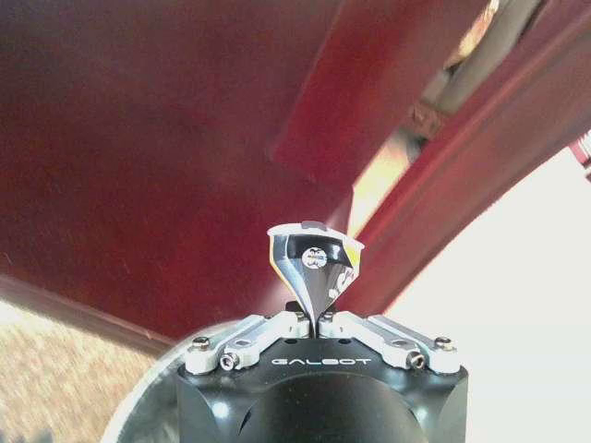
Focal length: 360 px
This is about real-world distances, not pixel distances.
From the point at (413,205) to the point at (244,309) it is 0.272 metres.
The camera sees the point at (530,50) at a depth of 0.215 metres.
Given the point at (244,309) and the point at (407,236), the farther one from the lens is the point at (244,309).
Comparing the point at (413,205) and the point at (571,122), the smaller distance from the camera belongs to the point at (571,122).
